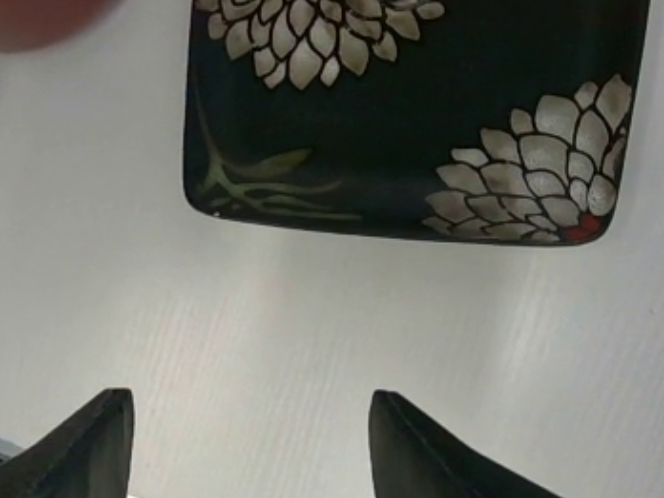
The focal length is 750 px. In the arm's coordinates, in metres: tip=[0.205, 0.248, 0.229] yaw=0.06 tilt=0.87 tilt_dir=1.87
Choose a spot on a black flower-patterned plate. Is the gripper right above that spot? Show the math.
Black flower-patterned plate: pixel (455, 111)
Going straight down, the gripper lands at: (379, 336)
Offset right in the image: about 0.036 m
Offset up in the image: about 0.101 m
Image right, in the arm's axes = (cos(yaw), sin(yaw)) = (cos(0.06), sin(0.06)) = (0.998, 0.060)
Image up, in the arm's axes = (-sin(yaw), cos(yaw)) = (-0.060, 0.998)
Move = offset right * image right + offset up * image up = 0.036 * (0.998, 0.060) + 0.101 * (-0.060, 0.998) = (0.030, 0.103) m
Target = tip + move = (0.205, 0.248) + (0.030, 0.103) = (0.235, 0.351) m
Length of the move = sqrt(0.030^2 + 0.103^2) = 0.107 m
Lined up (within 0.02 m)? 0.107 >= 0.02, so no
